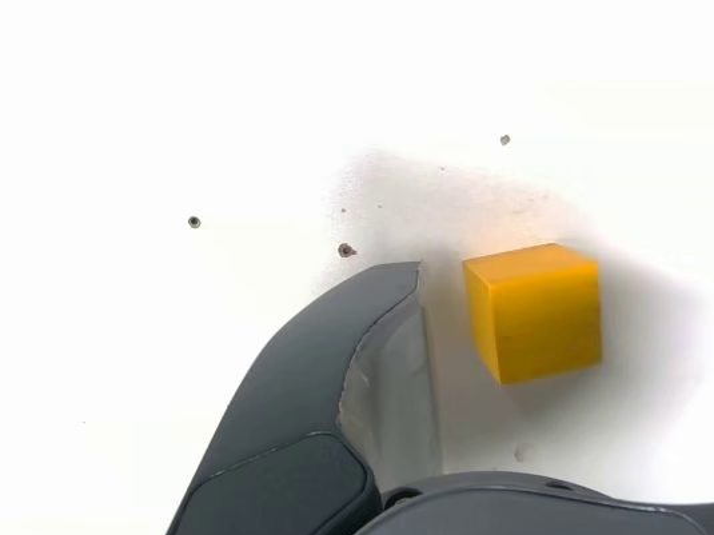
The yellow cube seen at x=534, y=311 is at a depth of 19 centimetres.
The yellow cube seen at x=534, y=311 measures 5 centimetres across.
